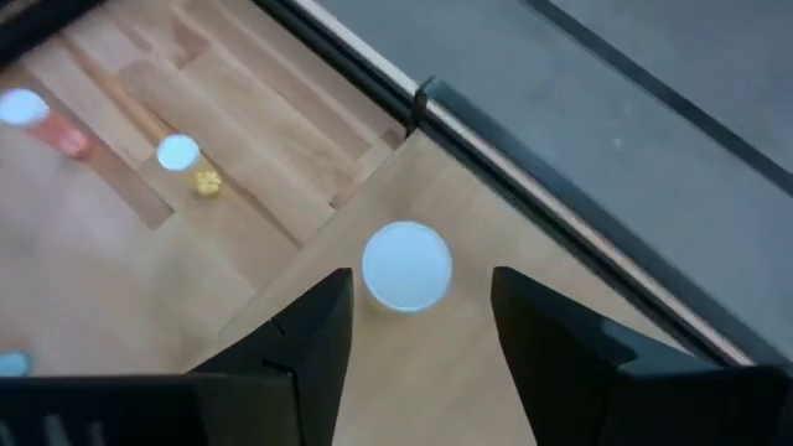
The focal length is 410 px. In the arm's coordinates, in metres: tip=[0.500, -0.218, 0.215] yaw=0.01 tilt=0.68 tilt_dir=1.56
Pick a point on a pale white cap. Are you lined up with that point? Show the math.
Pale white cap: at (22, 105)
Where the gripper would land if lowered vertically: (430, 292)
Gap right in the picture ≈ -0.265 m
Gap up in the picture ≈ 0.145 m
Picture right, in the arm's axes = (cos(yaw), sin(yaw)) = (cos(0.01), sin(0.01)) = (1.000, 0.010)
Picture up, in the arm's axes = (-sin(yaw), cos(yaw)) = (-0.010, 1.000)
Move = gap right × picture right + gap up × picture up = -0.265 × (1.000, 0.010) + 0.145 × (-0.010, 1.000) = (-0.266, 0.142) m
Goal = tip + move = (0.500, -0.218) + (-0.266, 0.142) = (0.234, -0.076) m
Distance to move = √((-0.266)² + 0.142²) = 0.302 m
Lined up (within 0.02 m)? 0.302 ≥ 0.02, so no
